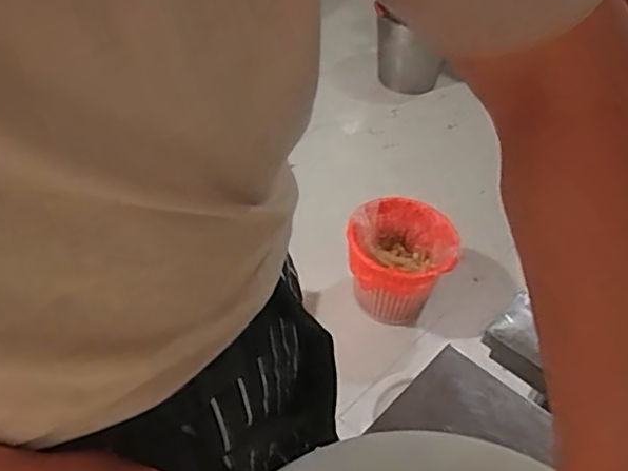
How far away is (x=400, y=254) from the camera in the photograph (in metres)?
1.658

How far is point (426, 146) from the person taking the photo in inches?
84.83

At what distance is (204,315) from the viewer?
341 mm

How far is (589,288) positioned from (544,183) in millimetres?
55

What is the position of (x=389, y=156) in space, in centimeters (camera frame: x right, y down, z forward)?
(25.4, -26.9, 215.9)

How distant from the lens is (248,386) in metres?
0.432

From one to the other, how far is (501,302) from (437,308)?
0.176m

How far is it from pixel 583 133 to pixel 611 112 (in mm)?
16

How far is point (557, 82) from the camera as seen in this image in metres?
0.316

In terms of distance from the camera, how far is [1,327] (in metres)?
0.284

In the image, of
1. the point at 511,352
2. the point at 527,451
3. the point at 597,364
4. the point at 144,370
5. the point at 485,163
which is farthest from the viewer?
the point at 485,163

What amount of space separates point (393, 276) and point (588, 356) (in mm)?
1191

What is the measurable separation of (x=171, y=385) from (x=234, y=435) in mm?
107

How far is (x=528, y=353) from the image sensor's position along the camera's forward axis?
69.4 centimetres

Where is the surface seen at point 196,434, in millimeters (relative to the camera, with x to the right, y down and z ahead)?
(-74, 124, 402)

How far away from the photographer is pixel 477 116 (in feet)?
7.019

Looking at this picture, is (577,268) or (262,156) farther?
(262,156)

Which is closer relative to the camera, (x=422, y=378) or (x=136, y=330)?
(x=136, y=330)

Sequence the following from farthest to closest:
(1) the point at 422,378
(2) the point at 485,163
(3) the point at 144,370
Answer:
(2) the point at 485,163 → (1) the point at 422,378 → (3) the point at 144,370

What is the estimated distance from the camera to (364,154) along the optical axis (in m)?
2.178

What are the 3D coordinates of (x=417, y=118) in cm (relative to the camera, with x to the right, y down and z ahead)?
(36.0, -40.8, 221.9)

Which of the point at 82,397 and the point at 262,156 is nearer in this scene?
the point at 82,397

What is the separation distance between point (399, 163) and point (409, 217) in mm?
533
